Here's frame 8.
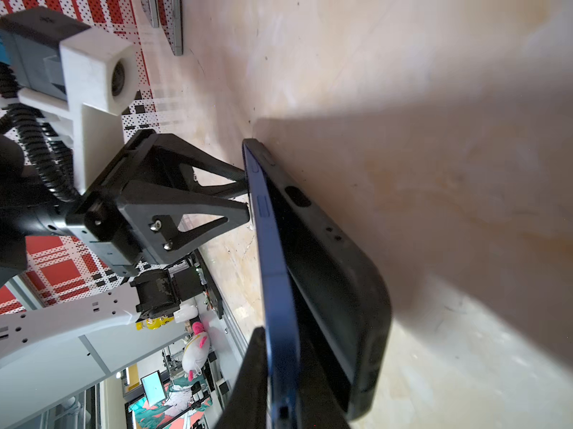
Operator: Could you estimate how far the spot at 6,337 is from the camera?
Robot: approx. 33.3 cm
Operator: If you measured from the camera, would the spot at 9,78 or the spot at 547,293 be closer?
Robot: the spot at 547,293
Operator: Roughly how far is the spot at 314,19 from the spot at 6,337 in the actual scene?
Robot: approx. 52.8 cm
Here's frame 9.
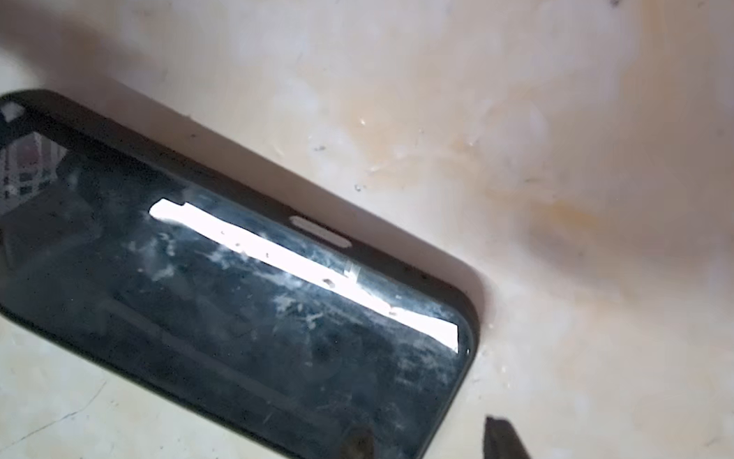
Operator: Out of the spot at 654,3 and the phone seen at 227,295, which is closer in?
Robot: the spot at 654,3
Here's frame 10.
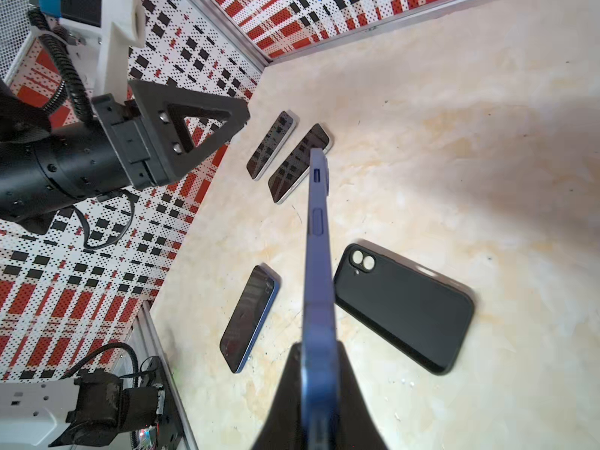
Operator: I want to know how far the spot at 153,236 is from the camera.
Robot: approx. 72.3 cm
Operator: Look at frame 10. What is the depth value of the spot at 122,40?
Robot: approx. 20.9 cm
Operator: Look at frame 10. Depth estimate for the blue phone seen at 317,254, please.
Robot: approx. 8.1 cm
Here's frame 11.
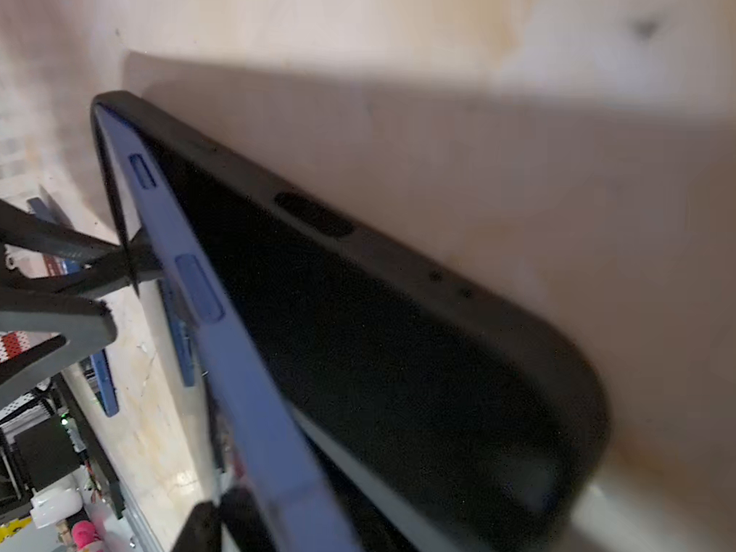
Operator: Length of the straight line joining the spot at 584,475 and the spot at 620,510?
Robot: approx. 1.2 cm
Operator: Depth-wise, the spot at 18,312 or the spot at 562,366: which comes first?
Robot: the spot at 562,366
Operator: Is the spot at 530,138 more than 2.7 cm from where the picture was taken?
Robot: yes
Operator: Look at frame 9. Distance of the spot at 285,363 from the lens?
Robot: approx. 14.7 cm
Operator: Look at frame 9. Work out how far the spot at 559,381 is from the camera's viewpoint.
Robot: approx. 13.3 cm
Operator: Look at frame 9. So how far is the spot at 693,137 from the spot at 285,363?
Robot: approx. 12.5 cm
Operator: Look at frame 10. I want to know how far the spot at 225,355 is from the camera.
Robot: approx. 42.0 cm
